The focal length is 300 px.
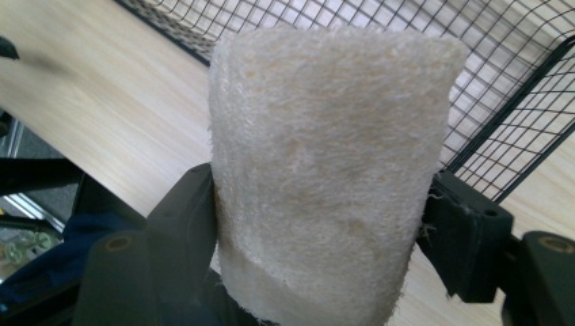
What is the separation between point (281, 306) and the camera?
0.259 feet

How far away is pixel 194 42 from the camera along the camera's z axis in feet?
0.86

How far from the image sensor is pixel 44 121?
1.091 feet

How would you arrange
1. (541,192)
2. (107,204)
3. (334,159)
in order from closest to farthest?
1. (334,159)
2. (541,192)
3. (107,204)

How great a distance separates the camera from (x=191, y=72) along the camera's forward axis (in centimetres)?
27.6

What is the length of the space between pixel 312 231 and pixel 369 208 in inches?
0.55

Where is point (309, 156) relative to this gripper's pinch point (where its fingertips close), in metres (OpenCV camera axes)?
(-0.004, -0.008, -0.051)

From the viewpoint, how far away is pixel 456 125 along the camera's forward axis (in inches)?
9.05

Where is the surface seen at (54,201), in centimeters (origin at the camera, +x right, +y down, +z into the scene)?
(-101.0, 17.0, 127.3)

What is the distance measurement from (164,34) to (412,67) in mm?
178

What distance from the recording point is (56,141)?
1.096ft

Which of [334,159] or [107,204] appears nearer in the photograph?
[334,159]

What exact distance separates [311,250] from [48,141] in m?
0.39

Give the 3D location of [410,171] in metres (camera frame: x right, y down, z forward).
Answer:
(0.027, 0.002, 0.065)

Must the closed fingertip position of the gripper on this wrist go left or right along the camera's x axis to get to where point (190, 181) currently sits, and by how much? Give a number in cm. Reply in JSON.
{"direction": "left", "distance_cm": 3.6}

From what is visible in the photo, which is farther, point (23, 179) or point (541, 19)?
point (23, 179)

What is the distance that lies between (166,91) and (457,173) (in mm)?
272

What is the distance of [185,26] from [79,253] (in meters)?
0.35

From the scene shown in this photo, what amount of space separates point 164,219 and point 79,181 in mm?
627

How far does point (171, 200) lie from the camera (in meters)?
0.07

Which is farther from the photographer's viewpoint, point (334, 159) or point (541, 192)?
point (541, 192)

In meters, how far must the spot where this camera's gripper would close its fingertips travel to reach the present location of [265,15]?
0.19

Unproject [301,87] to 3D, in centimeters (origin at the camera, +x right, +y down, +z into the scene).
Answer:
(0.3, -1.4, 5.6)

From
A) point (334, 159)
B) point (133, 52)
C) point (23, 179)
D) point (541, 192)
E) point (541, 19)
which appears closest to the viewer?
point (334, 159)

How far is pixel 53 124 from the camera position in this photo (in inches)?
13.00

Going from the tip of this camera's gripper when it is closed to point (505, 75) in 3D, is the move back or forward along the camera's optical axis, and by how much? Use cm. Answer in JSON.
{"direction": "forward", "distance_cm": 10.3}

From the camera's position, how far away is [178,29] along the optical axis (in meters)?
0.27
